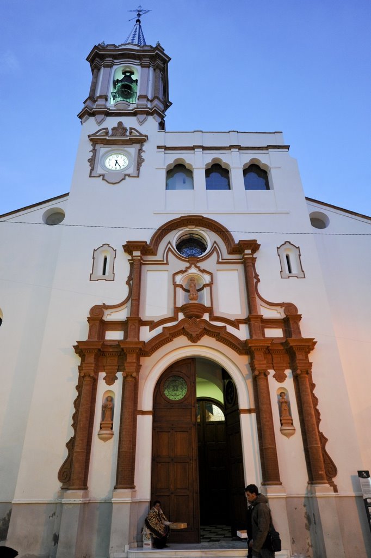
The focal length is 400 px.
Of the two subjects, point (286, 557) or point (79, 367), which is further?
point (79, 367)

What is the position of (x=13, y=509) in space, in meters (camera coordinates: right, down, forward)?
(-4.01, 5.36, 9.22)

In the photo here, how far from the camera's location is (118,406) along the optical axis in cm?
1034

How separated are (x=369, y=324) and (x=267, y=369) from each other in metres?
3.75

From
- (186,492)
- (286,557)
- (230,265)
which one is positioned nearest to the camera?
(286,557)

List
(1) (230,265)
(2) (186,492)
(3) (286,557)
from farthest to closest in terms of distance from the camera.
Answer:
(1) (230,265), (2) (186,492), (3) (286,557)

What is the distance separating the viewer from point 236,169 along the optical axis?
14.6 meters

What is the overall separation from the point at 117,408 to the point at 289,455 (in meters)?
4.50

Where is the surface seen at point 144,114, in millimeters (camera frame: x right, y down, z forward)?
(-1651, -6682, 16094)

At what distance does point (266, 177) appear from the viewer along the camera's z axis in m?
14.9

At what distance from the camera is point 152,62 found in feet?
60.1

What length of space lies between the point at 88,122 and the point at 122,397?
11.3 metres

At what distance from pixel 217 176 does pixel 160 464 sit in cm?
1001

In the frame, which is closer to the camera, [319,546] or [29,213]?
[319,546]

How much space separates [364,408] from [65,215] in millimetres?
11358

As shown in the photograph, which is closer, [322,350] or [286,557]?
[286,557]

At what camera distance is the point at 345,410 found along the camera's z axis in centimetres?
1021

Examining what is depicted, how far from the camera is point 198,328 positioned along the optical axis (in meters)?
11.2

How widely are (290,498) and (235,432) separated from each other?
7.03 ft

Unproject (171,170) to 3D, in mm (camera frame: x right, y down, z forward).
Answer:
(-527, -4123, 15008)

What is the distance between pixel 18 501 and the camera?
9.27m

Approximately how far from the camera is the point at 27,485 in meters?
9.49

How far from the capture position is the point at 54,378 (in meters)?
10.7
